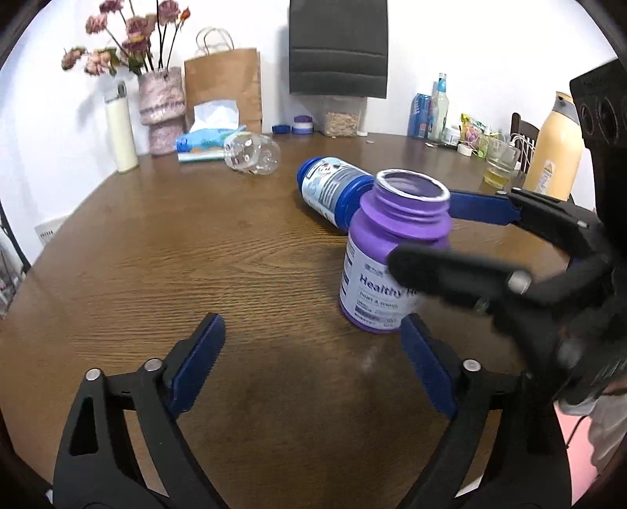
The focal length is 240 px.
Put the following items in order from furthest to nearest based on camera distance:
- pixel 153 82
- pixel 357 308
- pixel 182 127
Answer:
pixel 182 127
pixel 153 82
pixel 357 308

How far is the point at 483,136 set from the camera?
651 mm

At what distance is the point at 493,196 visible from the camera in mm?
115

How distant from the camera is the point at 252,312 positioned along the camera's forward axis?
0.562 feet

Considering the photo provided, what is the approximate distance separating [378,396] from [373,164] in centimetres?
41.3

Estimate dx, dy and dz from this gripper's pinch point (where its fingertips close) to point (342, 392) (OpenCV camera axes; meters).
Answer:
(0.019, 0.051, -0.004)

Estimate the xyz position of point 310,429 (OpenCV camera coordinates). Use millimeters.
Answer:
(0, 100, 108)

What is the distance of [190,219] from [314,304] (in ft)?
0.625

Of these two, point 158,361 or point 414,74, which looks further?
point 414,74

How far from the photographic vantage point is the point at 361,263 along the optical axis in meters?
0.132

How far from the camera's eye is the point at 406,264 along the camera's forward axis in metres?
0.082

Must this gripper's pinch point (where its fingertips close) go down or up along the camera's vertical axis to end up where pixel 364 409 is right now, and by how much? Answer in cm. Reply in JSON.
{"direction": "down", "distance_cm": 5.9}

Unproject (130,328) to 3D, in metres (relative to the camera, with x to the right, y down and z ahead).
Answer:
(-0.145, 0.063, 0.146)

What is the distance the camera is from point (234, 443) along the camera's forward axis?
97 mm

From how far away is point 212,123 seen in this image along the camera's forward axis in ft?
1.454

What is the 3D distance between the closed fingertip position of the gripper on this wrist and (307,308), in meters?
0.047

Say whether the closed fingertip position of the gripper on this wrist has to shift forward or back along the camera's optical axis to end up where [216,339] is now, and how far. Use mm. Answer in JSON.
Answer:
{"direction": "back", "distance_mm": 31}

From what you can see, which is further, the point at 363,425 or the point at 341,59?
the point at 341,59

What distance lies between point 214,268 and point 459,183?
0.464 metres

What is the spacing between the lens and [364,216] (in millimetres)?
126

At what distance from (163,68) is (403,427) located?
0.739 meters

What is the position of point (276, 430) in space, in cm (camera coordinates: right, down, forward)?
(-1.9, 10.1, 10.6)

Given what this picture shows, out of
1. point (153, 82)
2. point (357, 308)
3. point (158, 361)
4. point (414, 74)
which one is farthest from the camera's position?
point (414, 74)

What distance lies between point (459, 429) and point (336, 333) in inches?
4.77

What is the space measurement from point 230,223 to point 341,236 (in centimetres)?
12.4

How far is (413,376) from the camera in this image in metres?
0.132

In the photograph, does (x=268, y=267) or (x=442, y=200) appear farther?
(x=268, y=267)
